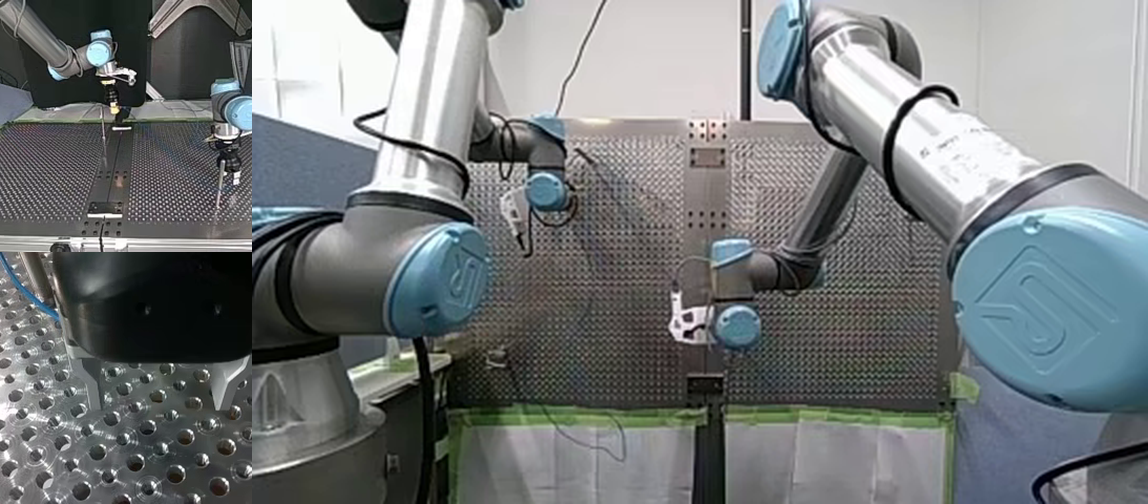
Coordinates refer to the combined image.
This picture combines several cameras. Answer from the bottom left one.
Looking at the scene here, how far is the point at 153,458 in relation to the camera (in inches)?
6.13

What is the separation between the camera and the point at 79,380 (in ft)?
0.625

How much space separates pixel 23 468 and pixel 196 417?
0.303 ft

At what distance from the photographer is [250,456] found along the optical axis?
0.150 m

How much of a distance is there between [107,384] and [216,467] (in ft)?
0.248

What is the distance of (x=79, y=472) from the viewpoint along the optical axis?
15.7 cm

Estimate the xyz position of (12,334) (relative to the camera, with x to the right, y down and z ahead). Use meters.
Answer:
(-0.078, -0.030, 0.222)

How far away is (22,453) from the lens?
16.7 centimetres

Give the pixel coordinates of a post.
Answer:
(35, 272)

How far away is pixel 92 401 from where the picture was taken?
0.539ft

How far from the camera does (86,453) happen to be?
162 mm

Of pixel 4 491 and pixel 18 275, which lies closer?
pixel 4 491

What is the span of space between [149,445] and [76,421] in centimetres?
4.3

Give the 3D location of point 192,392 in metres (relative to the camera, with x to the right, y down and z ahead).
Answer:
(0.037, 0.008, 0.176)

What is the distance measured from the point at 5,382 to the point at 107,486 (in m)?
0.093

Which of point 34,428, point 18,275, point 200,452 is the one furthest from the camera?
point 18,275

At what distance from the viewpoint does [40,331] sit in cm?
22.1
